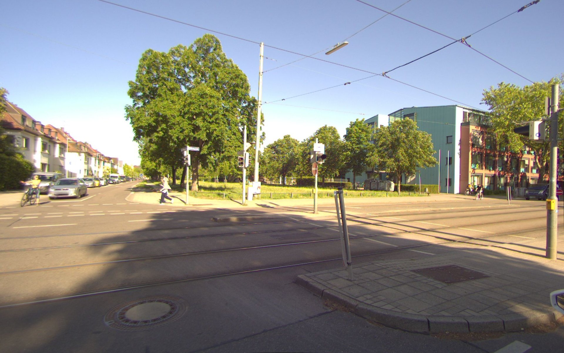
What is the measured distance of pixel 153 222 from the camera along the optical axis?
911 centimetres

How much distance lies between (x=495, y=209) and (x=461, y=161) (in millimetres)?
32788

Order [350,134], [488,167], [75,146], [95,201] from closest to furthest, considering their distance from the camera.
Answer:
1. [95,201]
2. [350,134]
3. [488,167]
4. [75,146]

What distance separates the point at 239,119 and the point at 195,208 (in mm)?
11293

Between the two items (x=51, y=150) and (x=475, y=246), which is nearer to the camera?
(x=475, y=246)

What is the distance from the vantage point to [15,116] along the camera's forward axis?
38145mm

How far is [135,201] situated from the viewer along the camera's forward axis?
1786 centimetres

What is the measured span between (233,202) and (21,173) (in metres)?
24.9

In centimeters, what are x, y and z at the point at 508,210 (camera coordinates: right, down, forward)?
(1265, 171, 1628)

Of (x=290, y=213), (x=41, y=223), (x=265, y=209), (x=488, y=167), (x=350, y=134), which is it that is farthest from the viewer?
(x=488, y=167)

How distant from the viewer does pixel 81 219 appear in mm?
9846

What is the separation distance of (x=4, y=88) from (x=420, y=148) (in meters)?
44.7

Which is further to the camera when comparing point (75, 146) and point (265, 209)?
point (75, 146)

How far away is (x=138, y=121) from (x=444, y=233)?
66.1 ft

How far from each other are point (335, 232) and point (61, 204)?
15444mm

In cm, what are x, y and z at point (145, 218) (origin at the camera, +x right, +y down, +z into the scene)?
(-493, 136, 1025)

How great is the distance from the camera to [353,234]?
7911 millimetres

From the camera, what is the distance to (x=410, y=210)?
1493 centimetres

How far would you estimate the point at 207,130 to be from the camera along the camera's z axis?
21.3 metres

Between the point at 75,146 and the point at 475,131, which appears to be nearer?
the point at 475,131

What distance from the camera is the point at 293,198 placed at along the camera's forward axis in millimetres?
22708

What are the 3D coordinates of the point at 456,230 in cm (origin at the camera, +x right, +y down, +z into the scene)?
(539, 156, 902)

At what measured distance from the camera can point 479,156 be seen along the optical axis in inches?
1819
